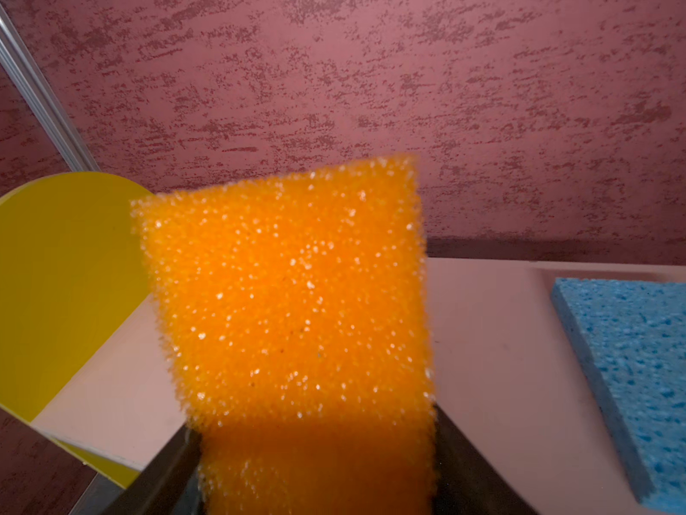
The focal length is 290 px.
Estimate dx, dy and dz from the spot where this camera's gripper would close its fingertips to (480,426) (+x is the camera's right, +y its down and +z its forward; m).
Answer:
(0.084, 0.038, 0.074)

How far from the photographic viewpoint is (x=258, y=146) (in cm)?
42.7

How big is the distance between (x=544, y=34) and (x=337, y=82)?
0.689 feet

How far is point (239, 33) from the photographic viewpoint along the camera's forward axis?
0.344m

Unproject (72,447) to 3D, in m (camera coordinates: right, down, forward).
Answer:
(-0.211, 0.138, 0.206)

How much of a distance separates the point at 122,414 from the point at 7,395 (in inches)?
3.08

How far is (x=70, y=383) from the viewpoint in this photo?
21.5 centimetres

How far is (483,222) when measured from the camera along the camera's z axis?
429mm

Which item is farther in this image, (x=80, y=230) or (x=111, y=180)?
(x=111, y=180)

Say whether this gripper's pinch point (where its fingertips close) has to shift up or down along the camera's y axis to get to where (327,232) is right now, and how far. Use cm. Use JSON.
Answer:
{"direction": "up", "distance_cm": 5.4}

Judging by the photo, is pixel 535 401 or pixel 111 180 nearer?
pixel 535 401

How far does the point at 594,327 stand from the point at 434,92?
0.269 metres

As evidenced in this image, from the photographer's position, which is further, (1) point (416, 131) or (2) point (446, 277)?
(1) point (416, 131)

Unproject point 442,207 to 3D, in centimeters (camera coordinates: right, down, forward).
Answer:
(13.9, -6.7, 42.7)

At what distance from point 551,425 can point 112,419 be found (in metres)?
0.275

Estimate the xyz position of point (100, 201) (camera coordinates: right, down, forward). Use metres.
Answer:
(-0.215, -0.046, 0.234)

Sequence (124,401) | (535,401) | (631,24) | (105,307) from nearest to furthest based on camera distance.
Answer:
(535,401) < (124,401) < (105,307) < (631,24)

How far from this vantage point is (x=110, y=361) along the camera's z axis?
0.227 m

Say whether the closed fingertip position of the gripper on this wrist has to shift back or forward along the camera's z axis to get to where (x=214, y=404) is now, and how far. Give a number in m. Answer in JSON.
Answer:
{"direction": "back", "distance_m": 0.026}

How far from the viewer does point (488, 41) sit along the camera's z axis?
309mm

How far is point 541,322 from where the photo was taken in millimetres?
215

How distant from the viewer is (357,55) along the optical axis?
0.334m

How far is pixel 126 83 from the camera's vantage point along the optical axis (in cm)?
41.4

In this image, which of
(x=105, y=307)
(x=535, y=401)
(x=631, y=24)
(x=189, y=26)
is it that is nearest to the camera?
(x=535, y=401)

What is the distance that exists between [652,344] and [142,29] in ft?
1.931

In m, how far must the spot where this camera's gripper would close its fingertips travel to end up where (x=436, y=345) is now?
0.136

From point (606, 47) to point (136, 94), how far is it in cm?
59.2
